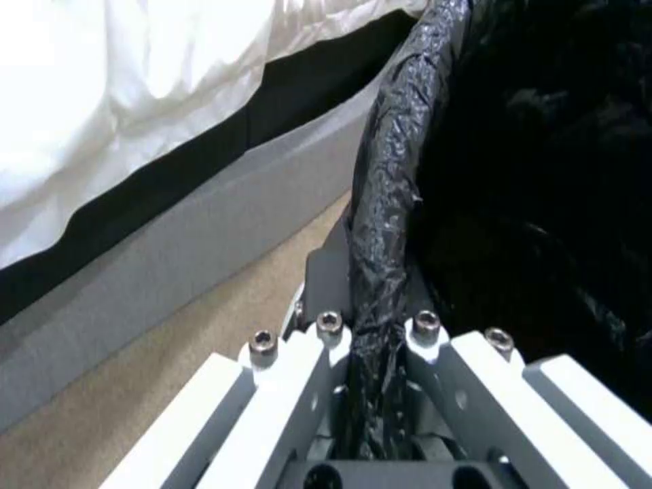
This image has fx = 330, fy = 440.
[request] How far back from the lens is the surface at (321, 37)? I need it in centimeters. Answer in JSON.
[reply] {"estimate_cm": 60.9}
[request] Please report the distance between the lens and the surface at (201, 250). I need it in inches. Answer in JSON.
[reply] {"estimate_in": 22.6}
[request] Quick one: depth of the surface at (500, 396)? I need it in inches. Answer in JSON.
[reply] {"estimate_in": 2.7}
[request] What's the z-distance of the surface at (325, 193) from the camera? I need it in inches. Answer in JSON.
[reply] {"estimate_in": 31.3}
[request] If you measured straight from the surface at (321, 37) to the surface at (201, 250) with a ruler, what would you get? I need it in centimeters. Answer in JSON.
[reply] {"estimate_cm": 36.1}
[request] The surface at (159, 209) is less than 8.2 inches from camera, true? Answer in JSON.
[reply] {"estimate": false}
